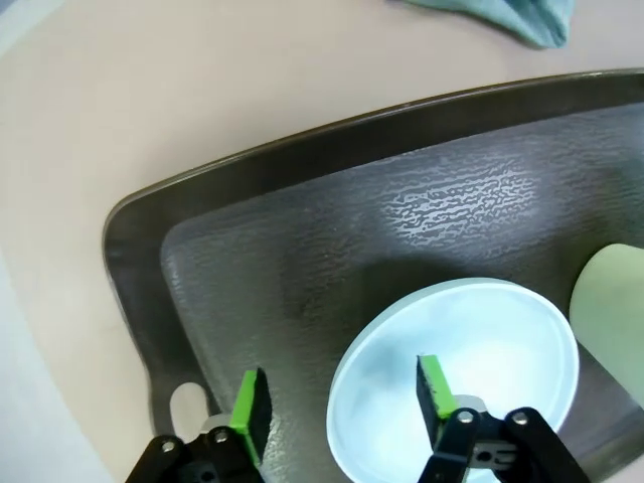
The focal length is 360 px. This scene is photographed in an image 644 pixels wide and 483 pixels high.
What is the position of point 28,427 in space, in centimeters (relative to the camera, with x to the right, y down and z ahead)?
(-21.2, 13.1, 18.6)

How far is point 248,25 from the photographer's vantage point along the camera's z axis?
0.152 metres

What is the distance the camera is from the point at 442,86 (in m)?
0.162

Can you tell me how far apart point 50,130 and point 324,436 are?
229mm

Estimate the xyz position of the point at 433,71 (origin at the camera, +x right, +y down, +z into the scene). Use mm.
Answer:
(59, -88, 160)

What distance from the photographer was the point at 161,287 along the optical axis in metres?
0.170

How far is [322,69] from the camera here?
15.8cm

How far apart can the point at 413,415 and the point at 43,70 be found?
276mm

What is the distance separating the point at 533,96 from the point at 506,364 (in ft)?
0.469

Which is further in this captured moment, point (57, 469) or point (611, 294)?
point (57, 469)

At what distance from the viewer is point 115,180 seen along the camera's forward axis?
0.161m

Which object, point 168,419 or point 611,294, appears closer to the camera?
point 611,294

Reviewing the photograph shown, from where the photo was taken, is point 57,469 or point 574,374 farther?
point 57,469

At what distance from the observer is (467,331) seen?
0.165m

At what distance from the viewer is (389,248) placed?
0.170 metres

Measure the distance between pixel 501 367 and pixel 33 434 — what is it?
1.035 feet

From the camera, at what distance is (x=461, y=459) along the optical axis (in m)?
0.076

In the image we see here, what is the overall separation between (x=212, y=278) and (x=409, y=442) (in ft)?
0.430

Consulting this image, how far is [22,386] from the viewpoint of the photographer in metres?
0.179

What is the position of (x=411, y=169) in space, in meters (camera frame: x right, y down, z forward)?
(0.045, -0.037, 0.163)

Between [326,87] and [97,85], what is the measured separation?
119mm
